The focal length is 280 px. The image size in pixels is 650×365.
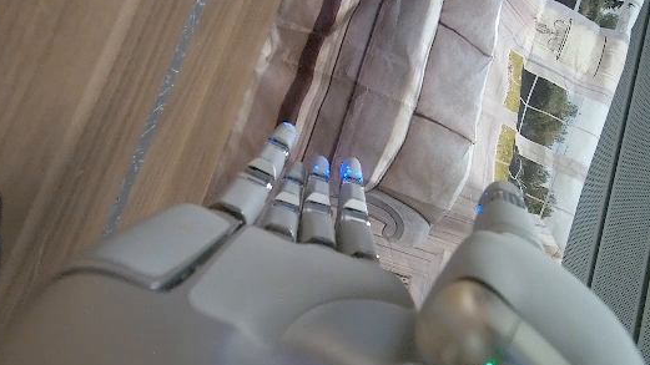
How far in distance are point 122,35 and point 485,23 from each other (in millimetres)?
632

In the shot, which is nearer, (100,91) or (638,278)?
(100,91)

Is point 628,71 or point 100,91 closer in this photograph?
point 100,91

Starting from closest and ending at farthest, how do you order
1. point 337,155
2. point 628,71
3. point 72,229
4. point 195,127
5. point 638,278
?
point 72,229, point 195,127, point 337,155, point 638,278, point 628,71

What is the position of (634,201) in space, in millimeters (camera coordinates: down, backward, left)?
(71, -1042, -1270)

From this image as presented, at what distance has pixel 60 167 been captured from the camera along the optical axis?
189 mm

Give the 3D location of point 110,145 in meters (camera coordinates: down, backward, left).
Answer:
(-0.026, -0.227, 0.162)

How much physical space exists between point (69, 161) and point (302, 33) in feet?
1.450

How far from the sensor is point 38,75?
15.5 cm

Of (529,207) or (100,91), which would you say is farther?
(529,207)

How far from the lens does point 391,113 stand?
50.3cm

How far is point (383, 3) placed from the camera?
0.545m

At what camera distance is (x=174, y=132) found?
0.316 metres

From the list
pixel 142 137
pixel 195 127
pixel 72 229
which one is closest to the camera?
pixel 72 229

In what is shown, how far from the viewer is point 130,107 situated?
233mm

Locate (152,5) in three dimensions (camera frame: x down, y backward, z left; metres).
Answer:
(-0.120, -0.215, 0.125)

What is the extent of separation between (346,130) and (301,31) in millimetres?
201

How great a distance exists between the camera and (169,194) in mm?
363

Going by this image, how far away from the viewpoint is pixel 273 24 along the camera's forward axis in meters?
0.541

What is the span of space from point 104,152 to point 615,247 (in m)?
1.618

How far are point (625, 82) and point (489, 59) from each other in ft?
3.919

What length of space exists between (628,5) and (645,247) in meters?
0.866

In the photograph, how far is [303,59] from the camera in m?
0.527
